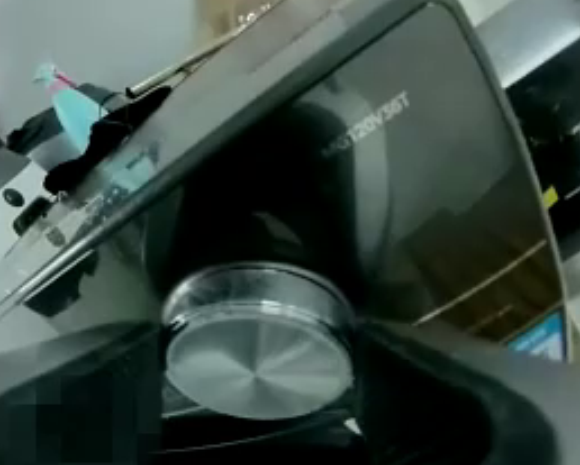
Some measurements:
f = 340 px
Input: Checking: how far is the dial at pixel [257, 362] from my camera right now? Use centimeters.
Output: approximately 12.1 cm
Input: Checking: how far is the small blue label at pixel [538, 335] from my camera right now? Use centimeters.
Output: approximately 13.7 cm
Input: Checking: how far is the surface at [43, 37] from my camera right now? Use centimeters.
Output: approximately 117.9 cm
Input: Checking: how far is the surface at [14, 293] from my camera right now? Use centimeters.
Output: approximately 13.2 cm
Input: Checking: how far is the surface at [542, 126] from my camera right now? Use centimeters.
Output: approximately 48.2 cm
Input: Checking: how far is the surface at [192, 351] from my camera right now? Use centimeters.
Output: approximately 11.7 cm
